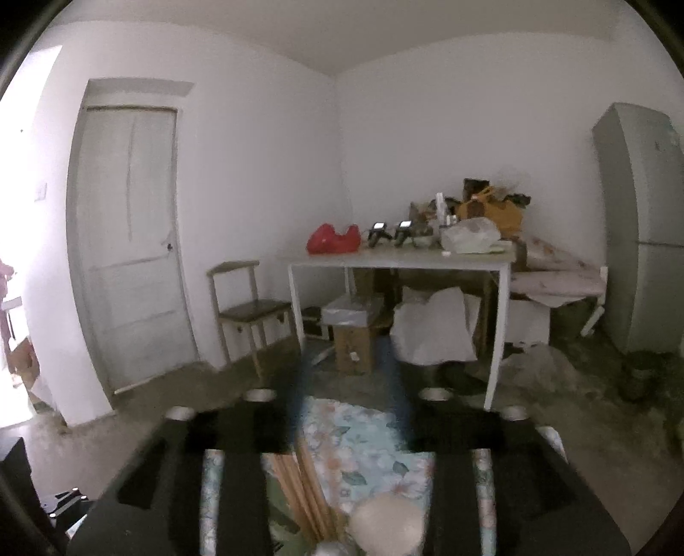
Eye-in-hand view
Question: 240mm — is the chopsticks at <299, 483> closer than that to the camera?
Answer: yes

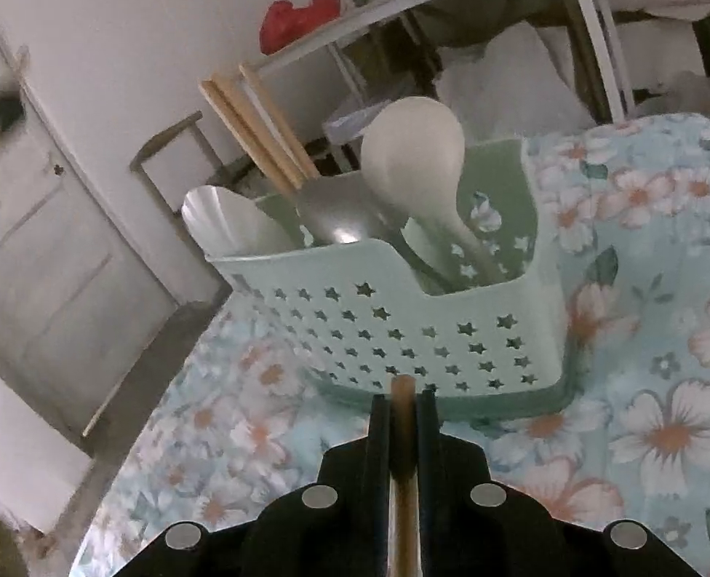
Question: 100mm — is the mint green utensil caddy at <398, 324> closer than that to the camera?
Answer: no

